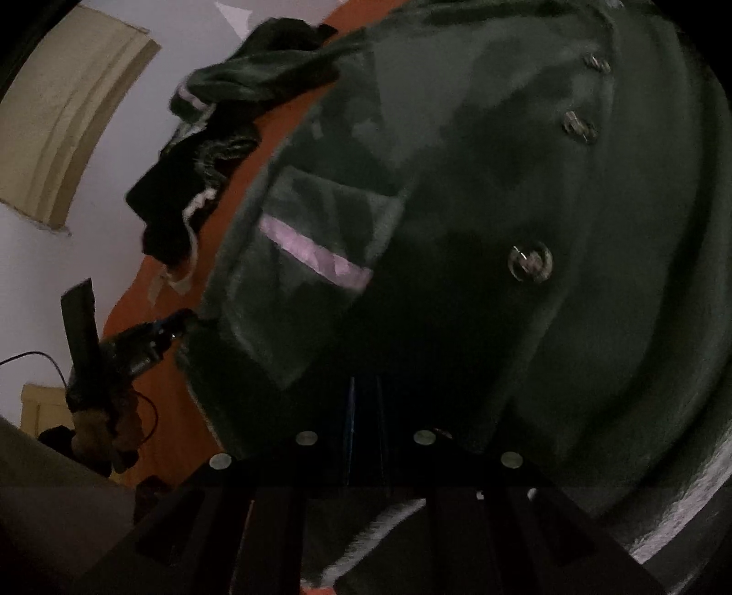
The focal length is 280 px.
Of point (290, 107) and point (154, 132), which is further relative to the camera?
point (154, 132)

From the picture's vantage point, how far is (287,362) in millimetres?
167

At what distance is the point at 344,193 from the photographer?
0.571 feet

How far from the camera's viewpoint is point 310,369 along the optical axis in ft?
0.515

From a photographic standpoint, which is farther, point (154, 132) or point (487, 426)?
point (154, 132)

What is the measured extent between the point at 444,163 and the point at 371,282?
8.2cm

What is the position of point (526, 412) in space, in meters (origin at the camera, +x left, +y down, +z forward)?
(-0.064, 0.042, 0.095)

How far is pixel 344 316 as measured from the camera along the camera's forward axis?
0.153m

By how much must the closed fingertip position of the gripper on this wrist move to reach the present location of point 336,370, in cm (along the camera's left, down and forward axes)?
(1.7, -0.3, 1.9)

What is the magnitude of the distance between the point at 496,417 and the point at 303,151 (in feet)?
0.762

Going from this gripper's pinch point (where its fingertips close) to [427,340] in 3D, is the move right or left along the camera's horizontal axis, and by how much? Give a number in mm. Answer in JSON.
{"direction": "right", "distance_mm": 27}

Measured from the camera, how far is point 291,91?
0.322 metres

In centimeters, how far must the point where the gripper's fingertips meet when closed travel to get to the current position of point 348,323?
3.7

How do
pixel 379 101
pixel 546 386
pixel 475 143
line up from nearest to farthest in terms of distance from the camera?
pixel 546 386 → pixel 475 143 → pixel 379 101

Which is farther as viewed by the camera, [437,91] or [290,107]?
[290,107]

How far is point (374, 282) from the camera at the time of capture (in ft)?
0.486

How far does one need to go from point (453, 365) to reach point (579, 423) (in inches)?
2.47

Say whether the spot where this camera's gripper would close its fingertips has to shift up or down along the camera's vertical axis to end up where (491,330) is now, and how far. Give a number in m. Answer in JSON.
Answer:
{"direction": "up", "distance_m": 0.027}

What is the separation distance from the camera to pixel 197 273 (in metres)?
0.325

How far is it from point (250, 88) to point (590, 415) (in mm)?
518

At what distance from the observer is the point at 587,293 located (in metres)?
0.090

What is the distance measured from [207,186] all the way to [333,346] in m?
0.353

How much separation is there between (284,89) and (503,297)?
42.2 cm

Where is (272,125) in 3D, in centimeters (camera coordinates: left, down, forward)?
(14.1, -27.7, 34.7)

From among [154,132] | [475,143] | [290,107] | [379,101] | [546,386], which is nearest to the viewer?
[546,386]

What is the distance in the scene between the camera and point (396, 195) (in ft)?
0.508

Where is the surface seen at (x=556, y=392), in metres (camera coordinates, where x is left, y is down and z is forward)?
(-0.075, 0.033, 0.090)
